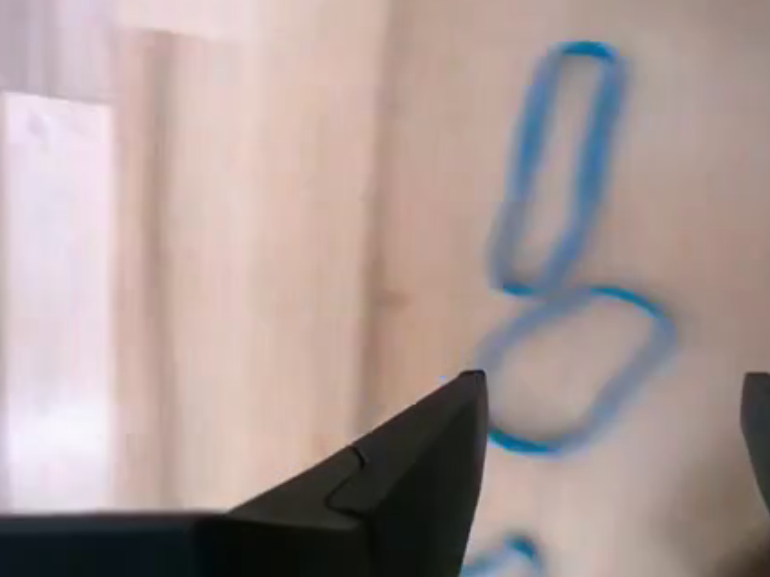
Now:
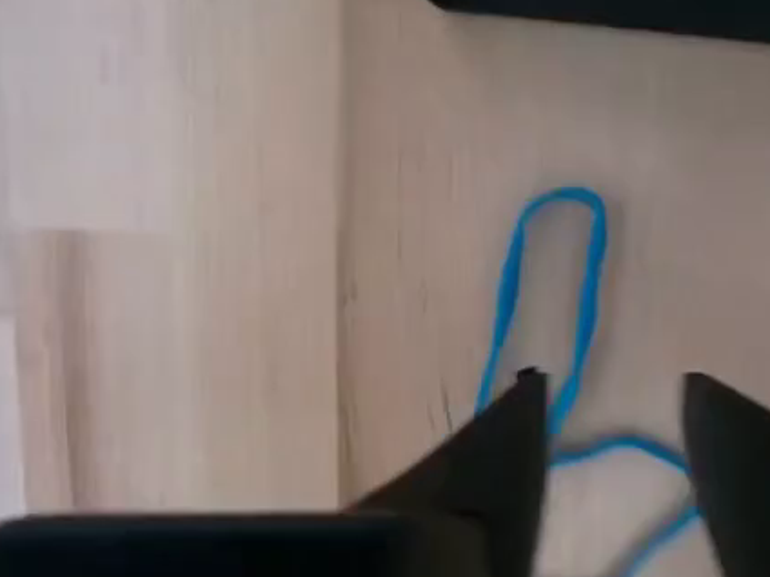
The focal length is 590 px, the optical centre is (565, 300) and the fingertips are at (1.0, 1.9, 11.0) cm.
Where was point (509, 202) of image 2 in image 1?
[534, 52]
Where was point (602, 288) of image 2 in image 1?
[608, 143]
